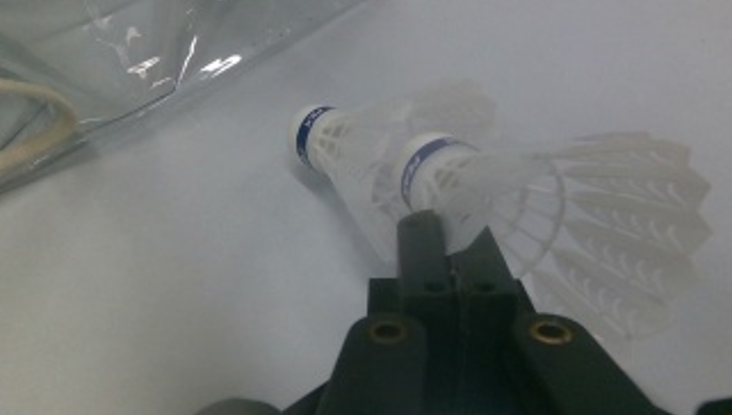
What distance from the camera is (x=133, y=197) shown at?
0.717ft

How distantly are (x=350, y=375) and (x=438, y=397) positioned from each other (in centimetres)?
2.4

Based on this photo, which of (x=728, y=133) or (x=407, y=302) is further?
(x=728, y=133)

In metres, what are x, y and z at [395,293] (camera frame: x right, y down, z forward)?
(0.006, 0.016, 0.090)

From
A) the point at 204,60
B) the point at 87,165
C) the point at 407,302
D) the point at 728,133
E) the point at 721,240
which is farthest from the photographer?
the point at 204,60

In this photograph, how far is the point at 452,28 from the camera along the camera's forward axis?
24.8cm

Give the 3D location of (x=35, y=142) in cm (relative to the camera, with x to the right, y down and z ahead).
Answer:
(-14.9, -2.9, 23.3)

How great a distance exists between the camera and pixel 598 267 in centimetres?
13.3

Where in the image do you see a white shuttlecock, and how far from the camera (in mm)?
[550, 215], 138 mm

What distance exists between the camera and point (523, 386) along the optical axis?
64 mm

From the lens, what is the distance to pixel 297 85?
0.24 metres

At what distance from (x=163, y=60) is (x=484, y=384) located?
0.833 feet

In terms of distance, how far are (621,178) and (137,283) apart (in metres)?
0.17

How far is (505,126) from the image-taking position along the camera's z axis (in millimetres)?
205

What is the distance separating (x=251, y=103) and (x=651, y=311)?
18.9 cm

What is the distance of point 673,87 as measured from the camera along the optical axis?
200 mm

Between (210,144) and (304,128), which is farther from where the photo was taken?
(210,144)

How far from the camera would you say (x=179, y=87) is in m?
0.26
